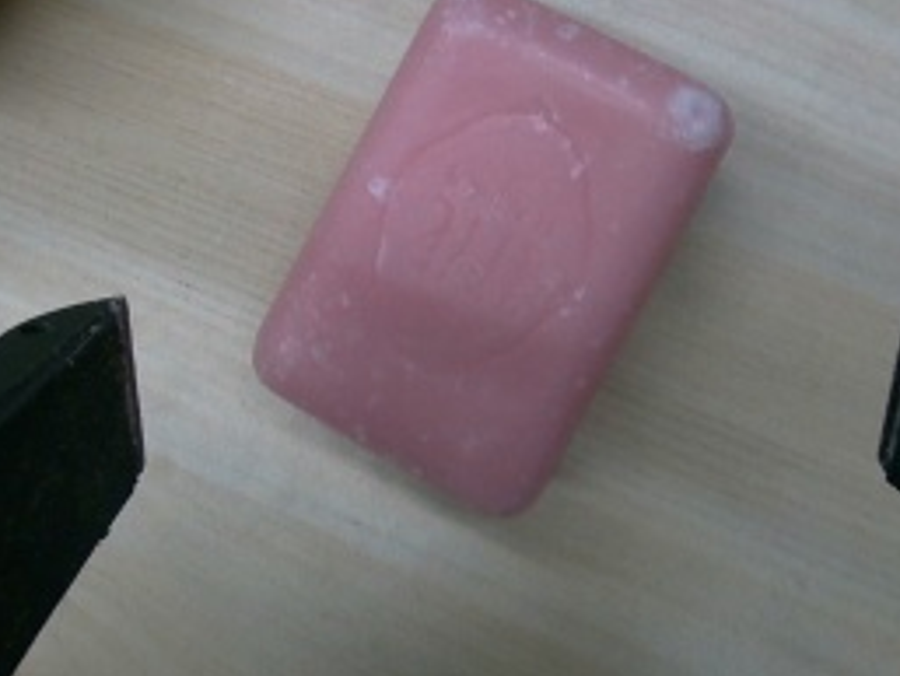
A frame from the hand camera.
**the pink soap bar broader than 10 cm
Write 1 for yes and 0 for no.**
0

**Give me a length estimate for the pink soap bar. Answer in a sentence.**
The length of the pink soap bar is about 7.3 cm.

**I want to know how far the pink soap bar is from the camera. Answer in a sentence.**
From the lens, the pink soap bar is about 11.7 cm away.

